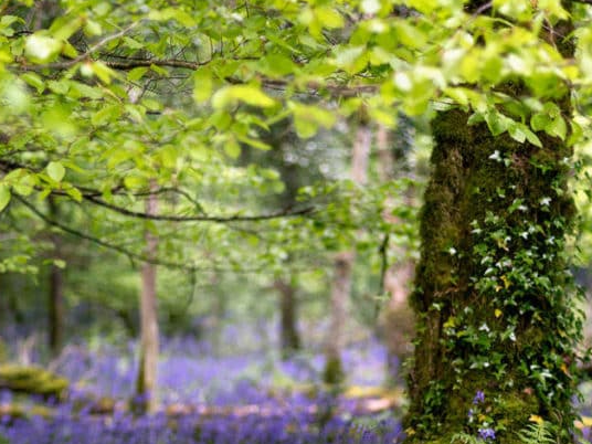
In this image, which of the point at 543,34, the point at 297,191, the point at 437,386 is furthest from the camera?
the point at 297,191

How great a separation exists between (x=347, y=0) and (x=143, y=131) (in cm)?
150

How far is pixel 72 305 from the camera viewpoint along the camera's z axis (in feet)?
72.6

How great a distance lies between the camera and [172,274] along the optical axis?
13.1 meters

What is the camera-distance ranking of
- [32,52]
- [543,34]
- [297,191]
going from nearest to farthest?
1. [32,52]
2. [543,34]
3. [297,191]

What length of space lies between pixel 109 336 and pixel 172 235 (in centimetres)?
1246

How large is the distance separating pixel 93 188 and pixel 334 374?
355 inches

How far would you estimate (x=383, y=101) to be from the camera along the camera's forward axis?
9.03ft

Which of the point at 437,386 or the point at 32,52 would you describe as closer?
the point at 32,52

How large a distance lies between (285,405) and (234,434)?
340cm

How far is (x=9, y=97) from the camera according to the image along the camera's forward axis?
2366 mm

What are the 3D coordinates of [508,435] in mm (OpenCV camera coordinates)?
(871, 917, 4872)

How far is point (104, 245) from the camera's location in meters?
5.84

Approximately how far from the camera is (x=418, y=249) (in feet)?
18.1

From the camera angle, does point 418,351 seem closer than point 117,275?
Yes

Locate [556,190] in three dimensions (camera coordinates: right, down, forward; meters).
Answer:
(1.07, -0.13, 4.97)

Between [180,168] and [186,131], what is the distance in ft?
4.56

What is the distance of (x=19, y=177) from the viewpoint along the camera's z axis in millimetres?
3247

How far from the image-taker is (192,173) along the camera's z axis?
17.5ft

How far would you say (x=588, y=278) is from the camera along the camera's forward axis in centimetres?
2305

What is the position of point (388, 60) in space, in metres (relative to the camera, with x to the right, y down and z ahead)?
(0.21, -0.39, 2.74)

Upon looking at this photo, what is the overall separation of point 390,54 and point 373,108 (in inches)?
6.1

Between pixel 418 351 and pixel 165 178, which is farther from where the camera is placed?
pixel 418 351
